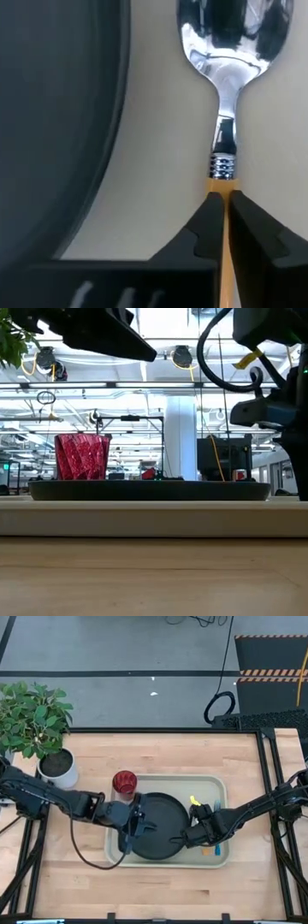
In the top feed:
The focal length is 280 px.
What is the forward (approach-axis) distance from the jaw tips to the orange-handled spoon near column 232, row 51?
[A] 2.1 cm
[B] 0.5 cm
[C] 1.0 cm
A

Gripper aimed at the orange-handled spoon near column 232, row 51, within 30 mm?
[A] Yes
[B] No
B

